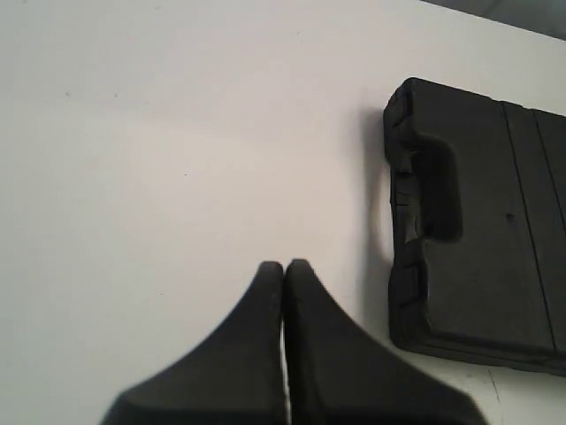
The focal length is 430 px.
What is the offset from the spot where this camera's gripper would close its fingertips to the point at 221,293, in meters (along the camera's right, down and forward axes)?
(-0.051, 0.051, 0.239)

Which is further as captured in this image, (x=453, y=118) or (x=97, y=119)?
(x=453, y=118)

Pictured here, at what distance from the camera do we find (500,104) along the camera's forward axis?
0.468m

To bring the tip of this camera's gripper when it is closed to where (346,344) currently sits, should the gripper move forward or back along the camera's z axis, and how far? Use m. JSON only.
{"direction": "back", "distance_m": 0.045}

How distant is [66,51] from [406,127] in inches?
13.61

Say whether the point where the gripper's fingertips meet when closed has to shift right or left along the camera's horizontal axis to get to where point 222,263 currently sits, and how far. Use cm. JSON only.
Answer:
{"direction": "left", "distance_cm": 5.2}

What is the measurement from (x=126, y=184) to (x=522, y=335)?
0.344m

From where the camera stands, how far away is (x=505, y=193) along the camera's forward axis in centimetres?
40.5

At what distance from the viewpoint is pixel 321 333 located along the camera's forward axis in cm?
7.9

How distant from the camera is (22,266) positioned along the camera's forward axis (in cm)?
33.5

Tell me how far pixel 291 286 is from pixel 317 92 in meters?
0.415

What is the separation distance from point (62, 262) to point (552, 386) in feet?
1.395

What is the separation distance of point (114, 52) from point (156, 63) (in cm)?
4.2

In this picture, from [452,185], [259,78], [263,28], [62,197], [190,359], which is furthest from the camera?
[263,28]

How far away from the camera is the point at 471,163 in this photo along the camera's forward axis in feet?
1.354

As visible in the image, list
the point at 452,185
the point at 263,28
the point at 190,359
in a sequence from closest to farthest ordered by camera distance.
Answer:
the point at 190,359
the point at 452,185
the point at 263,28

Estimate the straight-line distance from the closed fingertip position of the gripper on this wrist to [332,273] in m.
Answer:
0.276

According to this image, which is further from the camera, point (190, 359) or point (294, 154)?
point (294, 154)

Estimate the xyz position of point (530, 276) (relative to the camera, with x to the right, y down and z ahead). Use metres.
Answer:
(0.207, 0.069, 0.365)

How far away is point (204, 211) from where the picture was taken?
0.390 meters

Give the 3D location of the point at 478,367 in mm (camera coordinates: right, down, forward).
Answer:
(168, 149, 376)

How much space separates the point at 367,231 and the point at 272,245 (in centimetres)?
9.6

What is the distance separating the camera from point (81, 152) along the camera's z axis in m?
0.391

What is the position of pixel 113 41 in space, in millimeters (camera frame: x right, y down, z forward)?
(-176, -159, 460)

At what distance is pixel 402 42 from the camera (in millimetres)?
567

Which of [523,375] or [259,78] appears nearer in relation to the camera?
[523,375]

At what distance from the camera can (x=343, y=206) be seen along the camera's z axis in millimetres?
426
